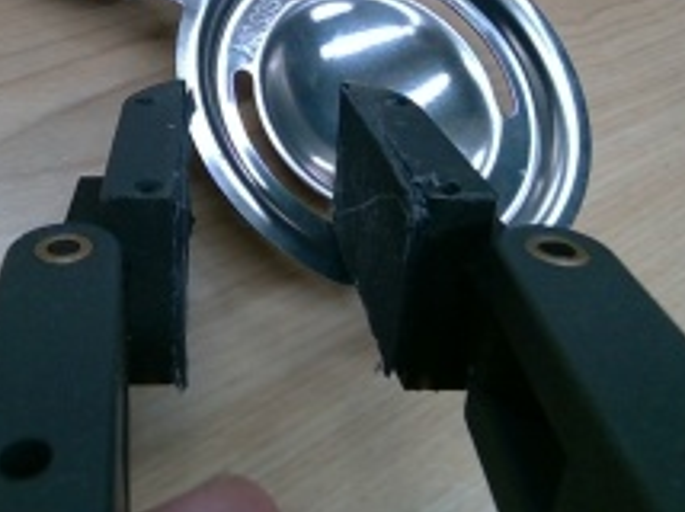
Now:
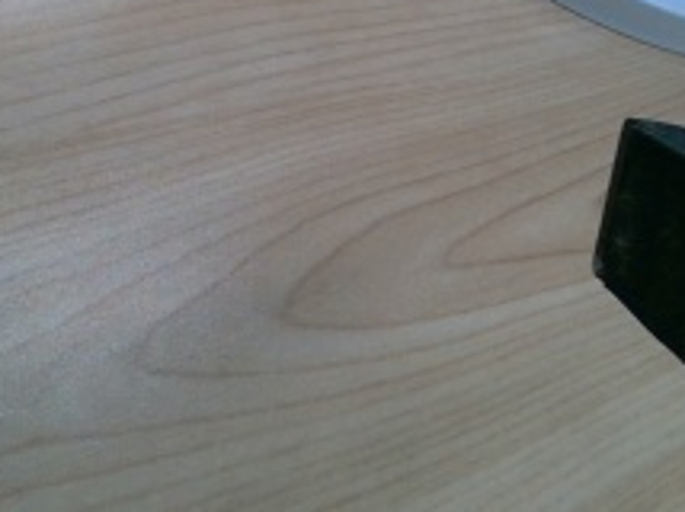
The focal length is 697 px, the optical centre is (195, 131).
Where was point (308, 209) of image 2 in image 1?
out of view
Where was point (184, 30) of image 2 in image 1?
out of view
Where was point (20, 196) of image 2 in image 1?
out of view
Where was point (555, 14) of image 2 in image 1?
out of view
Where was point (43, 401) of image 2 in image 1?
out of view
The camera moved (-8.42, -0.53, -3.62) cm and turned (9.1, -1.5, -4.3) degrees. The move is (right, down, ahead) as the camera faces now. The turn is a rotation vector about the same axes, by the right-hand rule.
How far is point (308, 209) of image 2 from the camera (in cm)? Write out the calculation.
Same point in image 1: out of view, so can't triangulate
Estimated depth ≈ 13.7 cm
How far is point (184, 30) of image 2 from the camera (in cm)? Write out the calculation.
Same point in image 1: out of view, so can't triangulate
Estimated depth ≈ 15.6 cm
